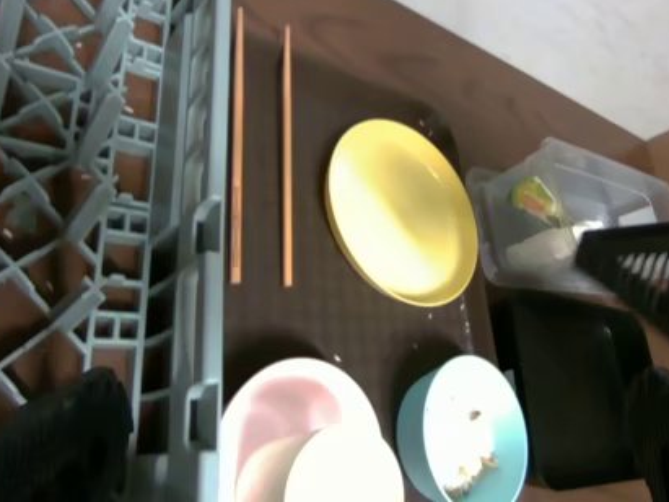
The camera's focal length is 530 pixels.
The side-to-side move that centers the gripper on the yellow plate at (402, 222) is 29 millimetres right.
With the gripper as reference, the light blue bowl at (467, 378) sits to the right.
The fingertips would draw level with the yellow plate after a forward move of 379 millimetres.
